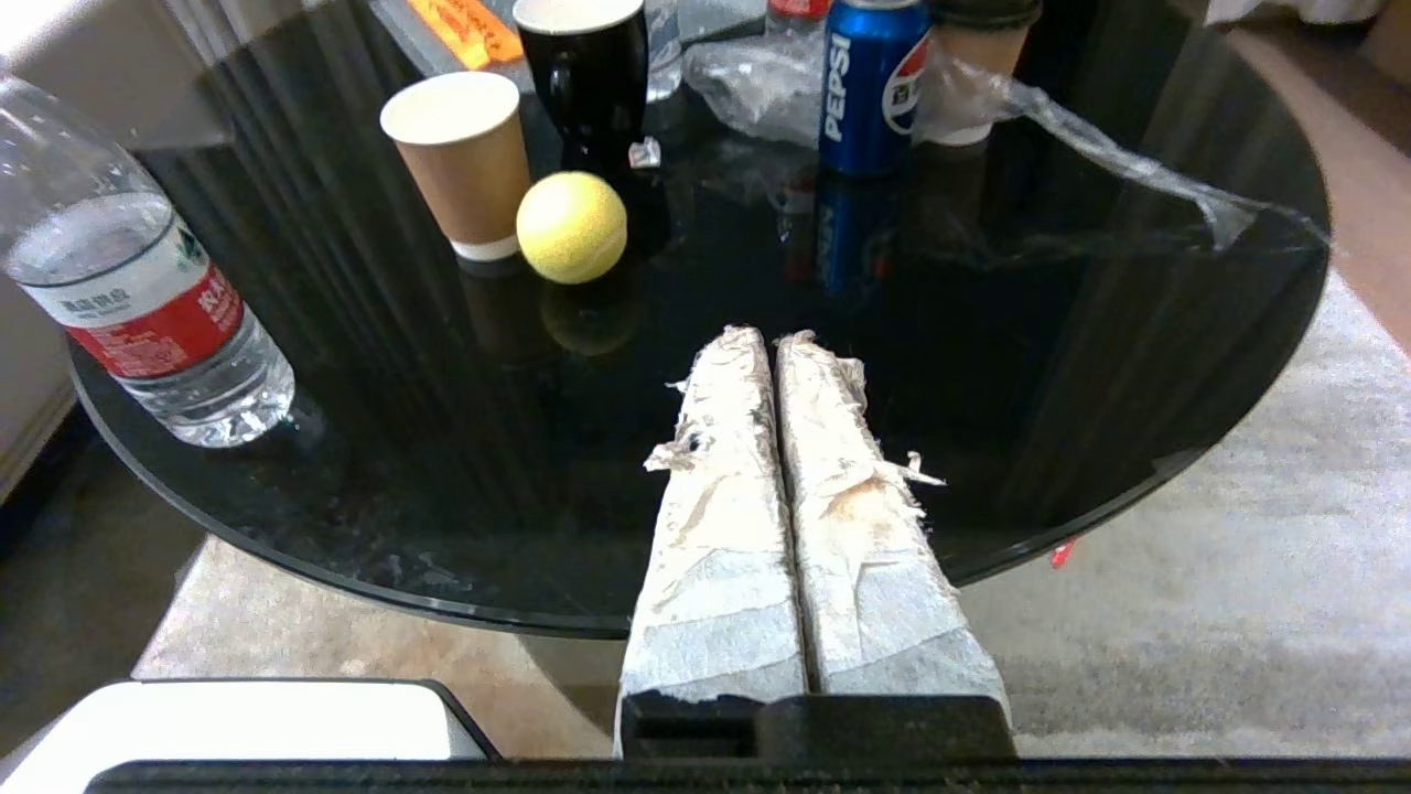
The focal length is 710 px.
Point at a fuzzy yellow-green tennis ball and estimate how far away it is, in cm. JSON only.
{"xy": [570, 222], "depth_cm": 41.0}
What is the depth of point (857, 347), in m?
0.406
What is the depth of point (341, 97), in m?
0.637
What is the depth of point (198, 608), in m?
0.792
